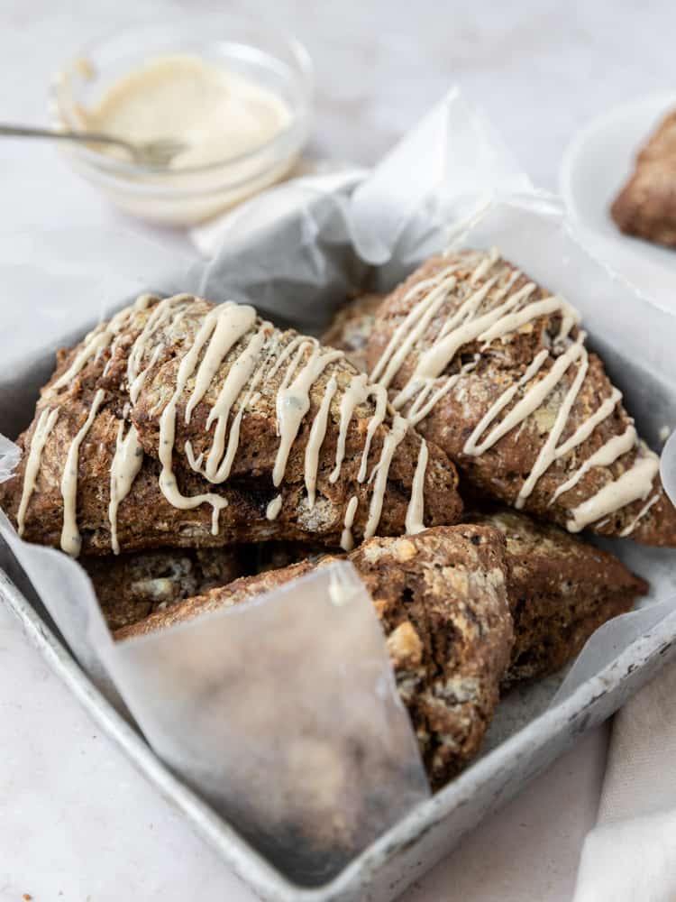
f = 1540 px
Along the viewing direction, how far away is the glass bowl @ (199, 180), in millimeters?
roughly 637mm

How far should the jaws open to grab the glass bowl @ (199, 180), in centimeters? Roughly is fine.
roughly 11cm

